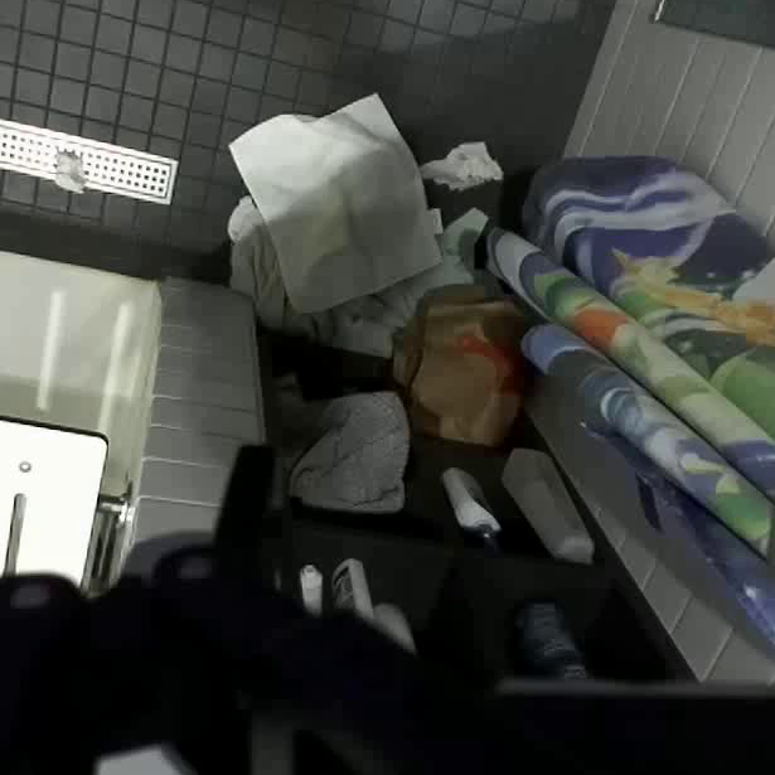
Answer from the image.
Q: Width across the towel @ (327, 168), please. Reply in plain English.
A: Side to side, the width of the towel @ (327, 168) is about 0.26 meters.
